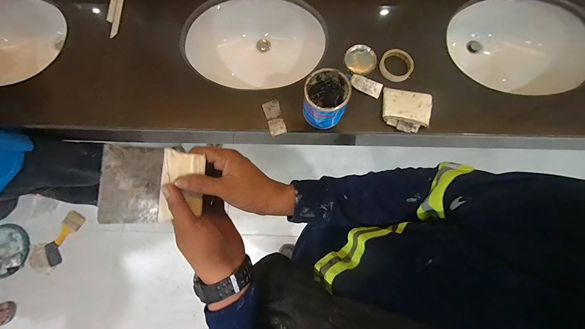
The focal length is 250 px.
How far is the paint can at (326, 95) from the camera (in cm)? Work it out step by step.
Endpoints: (326, 68), (326, 129)
True size ≈ 15.5 cm
Apparent size = 129 - 68 = 61 px
Distance = focal length × true size / apparent size = 250 × 15.5 / 61 = 63.5 cm
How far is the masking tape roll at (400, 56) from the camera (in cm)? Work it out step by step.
Endpoints: (378, 64), (414, 64)
True size ≈ 10.1 cm
Apparent size = 414 - 378 = 36 px
Distance = focal length × true size / apparent size = 250 × 10.1 / 36 = 70.1 cm
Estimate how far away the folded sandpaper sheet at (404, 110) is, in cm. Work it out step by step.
Endpoints: (382, 110), (431, 110)
True size ≈ 13.4 cm
Apparent size = 431 - 382 = 49 px
Distance = focal length × true size / apparent size = 250 × 13.4 / 49 = 68.4 cm
